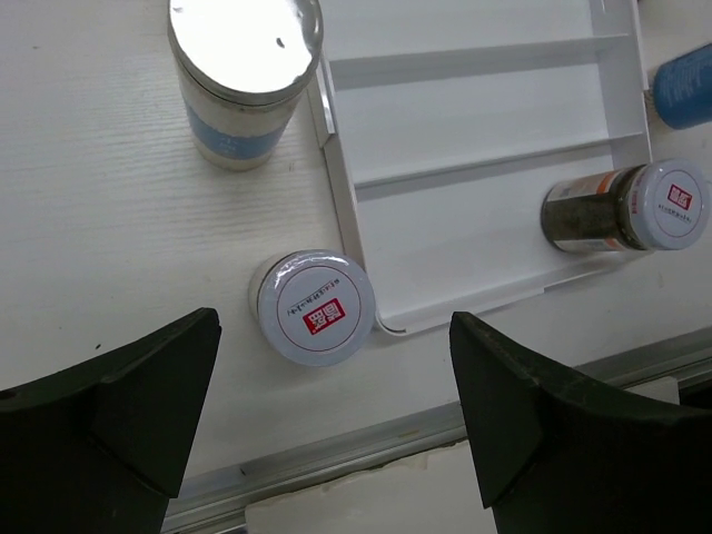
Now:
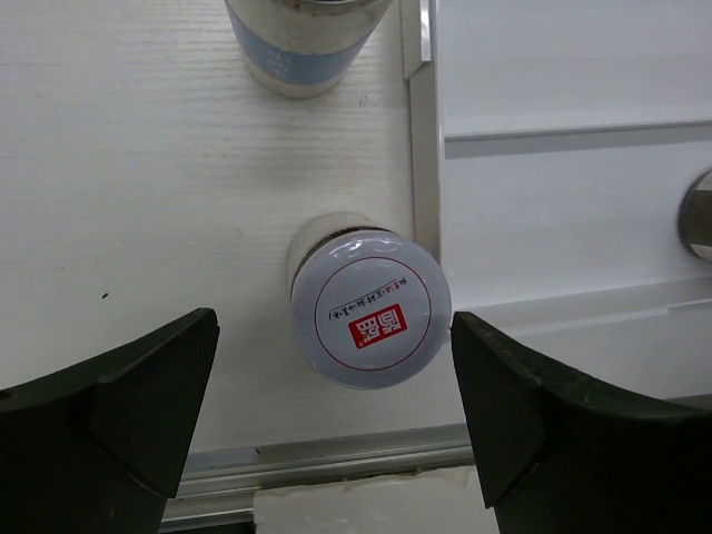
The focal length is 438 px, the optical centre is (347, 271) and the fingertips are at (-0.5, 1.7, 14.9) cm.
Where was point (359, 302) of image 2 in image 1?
[308, 300]
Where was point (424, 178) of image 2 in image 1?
[345, 217]
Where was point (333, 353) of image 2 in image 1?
[295, 341]
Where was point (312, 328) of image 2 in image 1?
[276, 324]
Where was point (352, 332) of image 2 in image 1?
[306, 322]
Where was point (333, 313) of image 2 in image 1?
[290, 310]
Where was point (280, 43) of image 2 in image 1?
[230, 132]
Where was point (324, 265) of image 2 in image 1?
[278, 277]
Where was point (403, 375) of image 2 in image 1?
[348, 351]
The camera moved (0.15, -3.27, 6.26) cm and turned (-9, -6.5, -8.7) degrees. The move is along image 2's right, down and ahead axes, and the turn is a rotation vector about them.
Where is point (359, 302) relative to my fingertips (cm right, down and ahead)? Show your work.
In image 1: (308, 300)
Lens distortion: small
Without the rotation = (308, 300) rotated by (9, 6.5, 8.7) degrees = (359, 229)
Disparity in y = 229 - 302 = -73 px
Pixels from centre = 229 - 271 = -42 px
Depth = (focal length * move down - pixels from centre * move ahead) / disparity = (438 * (-3.27) - (-42) * 6.26) / (-73) = (-1432.26 - (-262.92)) / (-73) = -1169.34 / (-73) = 16.0 cm
Right of the camera = (x - centre x) * depth / focal length = (359 - 347) * 16.0 / 438 = 0.4 cm
Down from the camera = (y - centre y) * depth / focal length = (302 - 271) * 16.0 / 438 = 1.1 cm
Offset = (right, down, depth) - fingertips = (0.4, 1.1, 16.0) - (-0.5, 1.7, 14.9) = (0.9, -0.6, 1.1) cm
Between the fingers? maybe
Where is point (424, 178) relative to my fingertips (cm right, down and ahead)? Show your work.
In image 1: (345, 217)
Lens distortion: small
Without the rotation = (345, 217) rotated by (9, 6.5, 8.7) degrees = (409, 149)
Disparity in y = 149 - 178 = -29 px
Pixels from centre = 149 - 271 = -122 px
Depth = (focal length * move down - pixels from centre * move ahead) / disparity = (438 * (-3.27) - (-122) * 6.26) / (-29) = (-1432.26 - (-763.72)) / (-29) = -668.54 / (-29) = 23.1 cm
Right of the camera = (x - centre x) * depth / focal length = (424 - 347) * 23.1 / 438 = 4.1 cm
Down from the camera = (y - centre y) * depth / focal length = (178 - 271) * 23.1 / 438 = -4.9 cm
Offset = (right, down, depth) - fingertips = (4.1, -4.9, 23.1) - (-0.5, 1.7, 14.9) = (4.6, -6.6, 8.2) cm
Between the fingers? no
